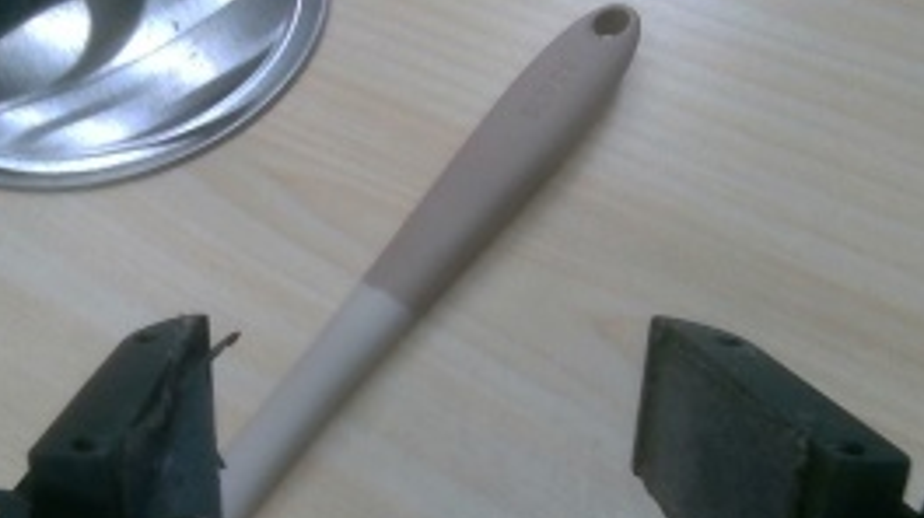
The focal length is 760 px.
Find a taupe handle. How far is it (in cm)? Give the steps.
Position in the image: (544, 113)
Edge pixels: (478, 130), (541, 181)
Size in pixels = sqrt((541 - 478)^2 + (181 - 130)^2) = 81 px
Physical size: about 2.1 cm
Distance = focal length * physical size / size in pixels = 760 * 2.1 / 81 = 19.7 cm
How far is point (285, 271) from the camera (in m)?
0.199
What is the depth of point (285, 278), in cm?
19.8
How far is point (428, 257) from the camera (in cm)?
19.0
